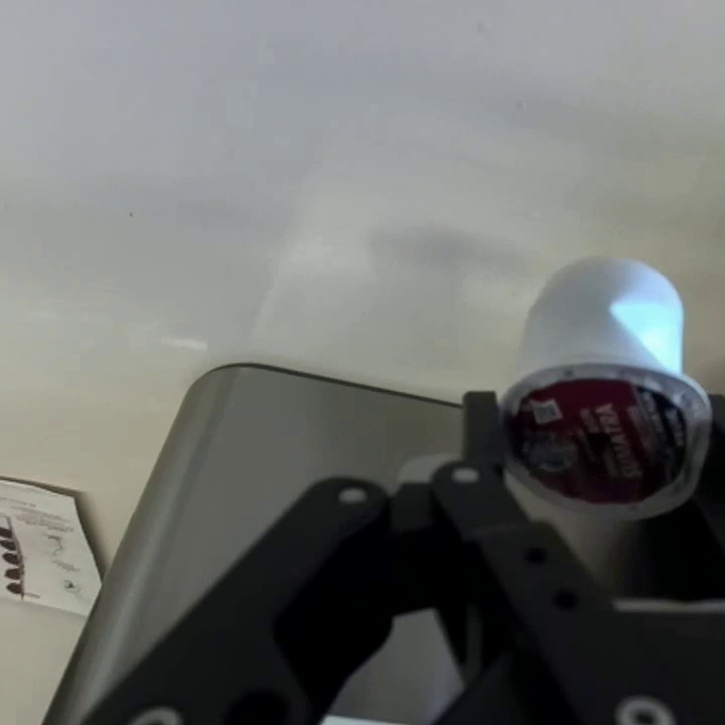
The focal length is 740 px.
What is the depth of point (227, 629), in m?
0.089
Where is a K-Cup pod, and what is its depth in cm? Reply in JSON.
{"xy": [605, 409], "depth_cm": 15.6}
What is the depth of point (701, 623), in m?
0.093
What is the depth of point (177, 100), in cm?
25.0
